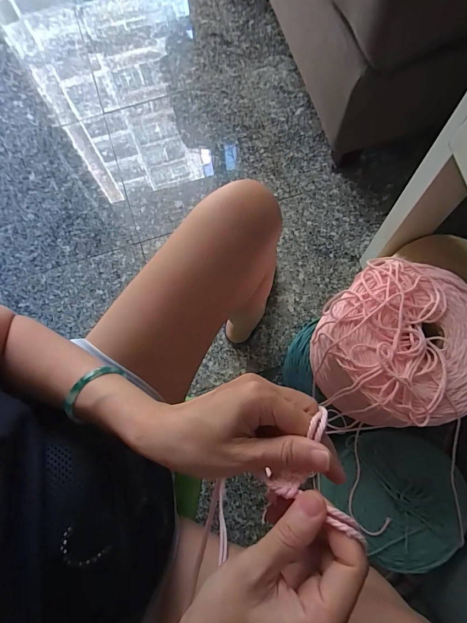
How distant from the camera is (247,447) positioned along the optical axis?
0.201 meters

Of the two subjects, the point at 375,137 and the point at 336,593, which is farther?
the point at 375,137

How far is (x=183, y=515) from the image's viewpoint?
1.416 ft

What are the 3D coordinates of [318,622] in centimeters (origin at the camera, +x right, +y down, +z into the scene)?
(4.3, 15.9, 15.3)

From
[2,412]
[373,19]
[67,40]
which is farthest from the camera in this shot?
[67,40]

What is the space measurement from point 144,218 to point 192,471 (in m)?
0.789

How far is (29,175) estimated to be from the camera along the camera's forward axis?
3.074 feet

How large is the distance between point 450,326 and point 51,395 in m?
0.473

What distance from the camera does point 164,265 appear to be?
0.396 meters

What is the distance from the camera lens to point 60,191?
3.010ft

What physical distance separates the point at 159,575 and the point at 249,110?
1032 millimetres

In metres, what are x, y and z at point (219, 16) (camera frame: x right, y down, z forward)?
(-0.036, -0.797, 1.057)

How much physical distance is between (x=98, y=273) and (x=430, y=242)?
73.4 centimetres

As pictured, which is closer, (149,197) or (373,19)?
(373,19)

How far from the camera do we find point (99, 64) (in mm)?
1029

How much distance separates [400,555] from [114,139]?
1109 mm

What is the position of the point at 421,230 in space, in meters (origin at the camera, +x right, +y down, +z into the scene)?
(0.361, -0.147, 0.667)

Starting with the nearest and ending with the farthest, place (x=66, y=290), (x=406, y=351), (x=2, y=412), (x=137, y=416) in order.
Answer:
(x=137, y=416) < (x=2, y=412) < (x=406, y=351) < (x=66, y=290)

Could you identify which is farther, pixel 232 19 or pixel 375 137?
pixel 232 19

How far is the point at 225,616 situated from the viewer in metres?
0.162

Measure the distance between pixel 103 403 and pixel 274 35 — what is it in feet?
3.755

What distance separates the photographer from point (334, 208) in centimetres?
87.5

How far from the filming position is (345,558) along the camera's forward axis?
169 mm
